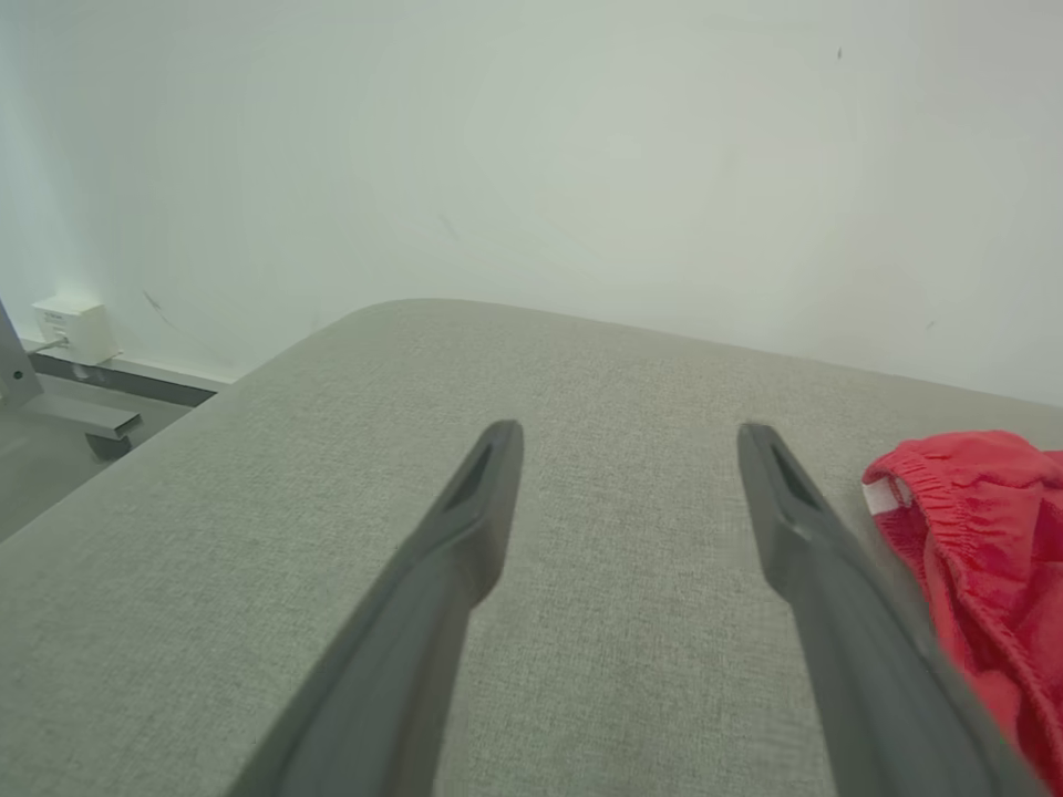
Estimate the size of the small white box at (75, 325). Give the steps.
Physical span ≈ 10.7 cm
Opposite edges: (66, 296), (87, 364)
Span in the image = √((87 − 66)² + (364 − 296)²) = 71 px
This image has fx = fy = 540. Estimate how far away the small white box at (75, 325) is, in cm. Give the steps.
Depth = focal length × physical span ÷ span in the image = 540 × 10.7 ÷ 71 = 81.4 cm
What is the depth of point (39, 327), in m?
0.79
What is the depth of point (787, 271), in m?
0.62
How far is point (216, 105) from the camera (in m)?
0.63
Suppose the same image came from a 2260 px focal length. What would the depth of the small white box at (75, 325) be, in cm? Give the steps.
Depth = focal length × physical span ÷ span in the image = 2260 × 10.7 ÷ 71 = 340.6 cm
